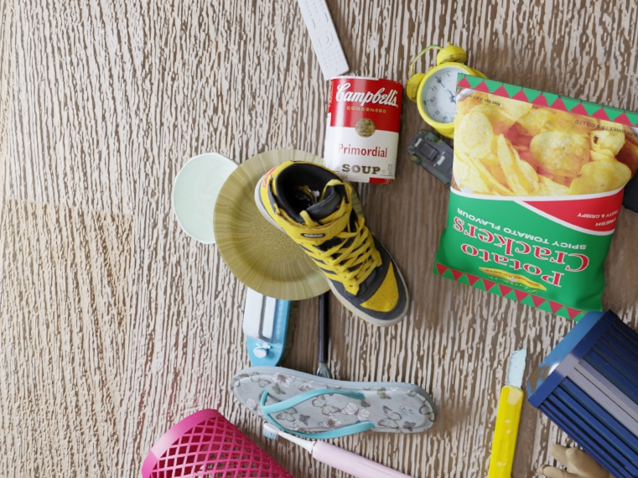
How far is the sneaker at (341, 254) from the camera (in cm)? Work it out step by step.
Edges: (271, 168), (404, 317)
Physical span parallel to the image plane ≈ 22.6 cm
Span in pixels = √((404 − 271)² + (317 − 168)²) = 200 px
Focal length ≈ 770 px
Distance = focal length × physical span / span in pixels = 770 × 22.6 / 200 = 87.0 cm
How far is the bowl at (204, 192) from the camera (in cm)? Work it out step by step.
Edges: (215, 152), (190, 236)
Physical span parallel to the image plane ≈ 11.4 cm
Span in pixels = √((215 − 190)² + (236 − 152)²) = 88 px
Distance = focal length × physical span / span in pixels = 770 × 11.4 / 88 = 99.8 cm
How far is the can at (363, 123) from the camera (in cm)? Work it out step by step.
Edges: (363, 77), (363, 182)
Physical span parallel to the image plane ≈ 12.3 cm
Span in pixels = 182 − 77 = 105 px
Distance = focal length × physical span / span in pixels = 770 × 12.3 / 105 = 90.2 cm
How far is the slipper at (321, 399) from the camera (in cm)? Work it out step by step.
Edges: (230, 389), (436, 416)
Physical span parallel to the image plane ≈ 25.5 cm
Span in pixels = √((436 − 230)² + (416 − 389)²) = 208 px
Distance = focal length × physical span / span in pixels = 770 × 25.5 / 208 = 94.4 cm
